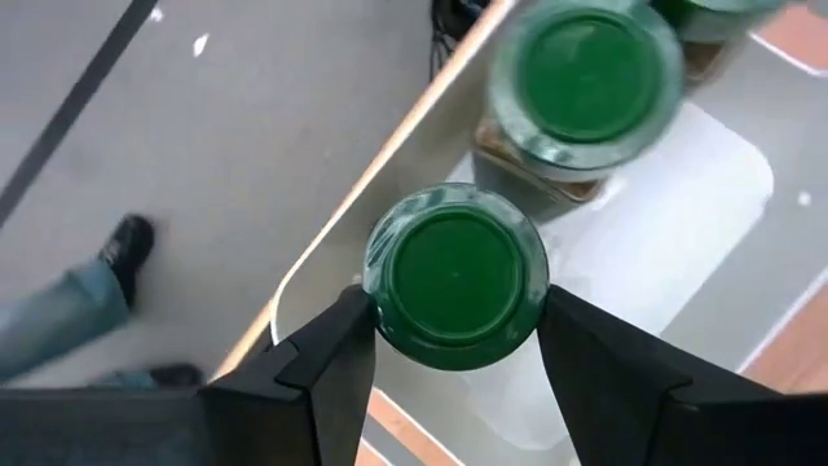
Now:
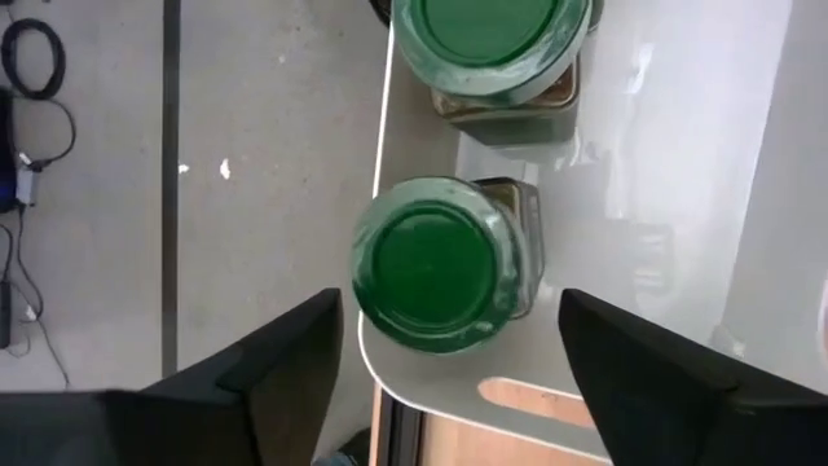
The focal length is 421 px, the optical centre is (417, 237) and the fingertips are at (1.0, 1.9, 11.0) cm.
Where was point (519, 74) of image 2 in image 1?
[561, 156]
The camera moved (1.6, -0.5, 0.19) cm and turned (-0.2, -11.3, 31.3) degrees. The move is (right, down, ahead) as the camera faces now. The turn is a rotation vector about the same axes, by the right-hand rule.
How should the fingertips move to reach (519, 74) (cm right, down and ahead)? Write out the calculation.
Same point in image 1: (561, 156)
Lens distortion: small
Corrected for the turn = (561, 156) rotated by (0.2, 11.3, -31.3) degrees = (586, 57)
Shift in x = 586 - 519 = 67 px
Pixels from centre = 586 - 417 = 169 px
Depth = (focal length * move right - pixels from centre * move ahead) / shift = (421 * 1.6 - 169 * 0.19) / 67 = (673.6 - 32.11) / 67 = 641.49 / 67 = 9.6 cm
Right of the camera = (x - centre x) * depth / focal length = (519 - 417) * 9.6 / 421 = 2.3 cm
Down from the camera = (y - centre y) * depth / focal length = (74 - 237) * 9.6 / 421 = -3.7 cm
From the fingertips = (right, down, depth) - fingertips = (2.3, -3.7, 9.6) - (1.0, 1.9, 11.0) = (1.3, -5.6, -1.4) cm
Would the fingertips close on that exact spot? no
